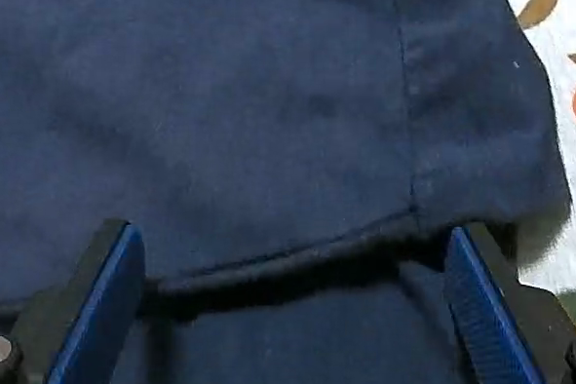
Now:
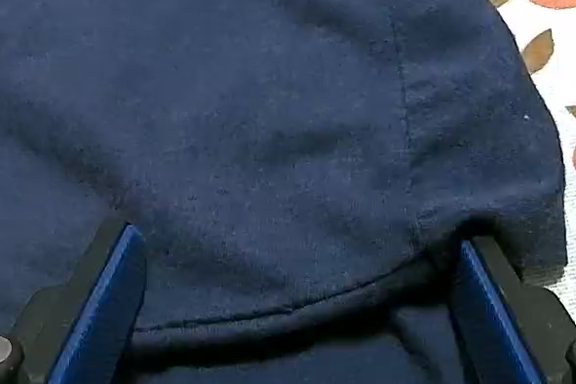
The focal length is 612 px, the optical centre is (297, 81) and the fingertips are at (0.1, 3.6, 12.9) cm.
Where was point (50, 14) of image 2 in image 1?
[94, 9]
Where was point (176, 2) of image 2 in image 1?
out of view
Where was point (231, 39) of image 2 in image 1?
[249, 15]
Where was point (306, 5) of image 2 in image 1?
out of view
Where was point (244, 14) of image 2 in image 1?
out of view
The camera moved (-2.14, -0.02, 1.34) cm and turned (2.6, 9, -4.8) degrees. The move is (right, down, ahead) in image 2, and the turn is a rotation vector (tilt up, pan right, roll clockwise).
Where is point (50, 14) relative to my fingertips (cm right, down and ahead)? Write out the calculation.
In image 1: (94, 9)
Lens distortion: too large to triangulate
Depth by eye: about 14.5 cm
Right of the camera: about -6.3 cm
Down from the camera: about -1.7 cm
Offset = (right, down, depth) - fingertips = (-6.3, -1.7, 14.5) - (0.1, 3.6, 12.9) = (-6.4, -5.3, 1.6) cm
Between the fingers? no
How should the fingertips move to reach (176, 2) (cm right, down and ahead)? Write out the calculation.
In image 1: out of view, so can't triangulate
Depth by eye: about 14.3 cm
Right of the camera = (x - centre x) * depth / focal length = (176 - 297) * 14.3 / 612 = -2.8 cm
Down from the camera = (y - centre y) * depth / focal length = (2 - 81) * 14.3 / 612 = -1.8 cm
Offset = (right, down, depth) - fingertips = (-2.8, -1.8, 14.3) - (0.1, 3.6, 12.9) = (-2.9, -5.4, 1.4) cm
Between the fingers? no
